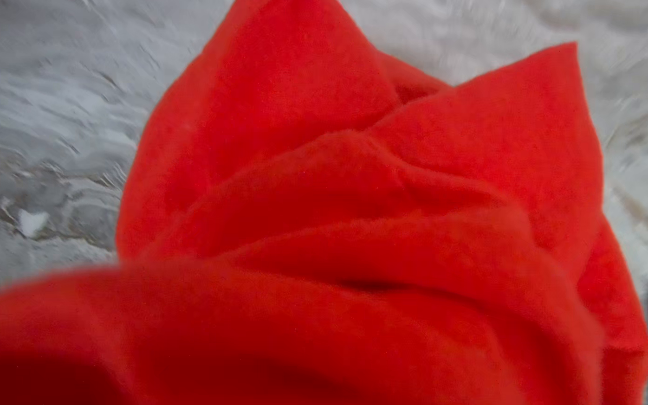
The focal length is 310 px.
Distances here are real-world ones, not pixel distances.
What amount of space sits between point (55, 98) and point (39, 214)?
0.290 feet

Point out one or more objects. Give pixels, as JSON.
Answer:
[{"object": "red cloth", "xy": [361, 238]}]

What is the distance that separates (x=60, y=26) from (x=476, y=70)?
33.6 centimetres

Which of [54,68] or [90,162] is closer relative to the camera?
[90,162]

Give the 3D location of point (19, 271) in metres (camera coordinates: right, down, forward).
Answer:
(-0.202, 0.045, 0.235)

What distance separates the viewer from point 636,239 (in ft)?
0.56

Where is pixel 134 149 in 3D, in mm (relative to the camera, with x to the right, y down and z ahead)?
(-135, -34, 251)

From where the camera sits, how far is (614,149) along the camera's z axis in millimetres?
189

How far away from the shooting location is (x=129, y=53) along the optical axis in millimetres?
281

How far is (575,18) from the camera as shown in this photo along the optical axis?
0.23m

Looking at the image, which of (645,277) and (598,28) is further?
(598,28)

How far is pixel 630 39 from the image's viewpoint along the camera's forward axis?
0.21 metres

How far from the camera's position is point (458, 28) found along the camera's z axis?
9.40 inches

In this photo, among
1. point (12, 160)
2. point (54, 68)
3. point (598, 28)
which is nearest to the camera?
point (598, 28)

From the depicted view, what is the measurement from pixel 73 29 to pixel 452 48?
0.30 metres

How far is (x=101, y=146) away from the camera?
256 millimetres

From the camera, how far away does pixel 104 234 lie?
0.23 m

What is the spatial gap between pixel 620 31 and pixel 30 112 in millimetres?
446
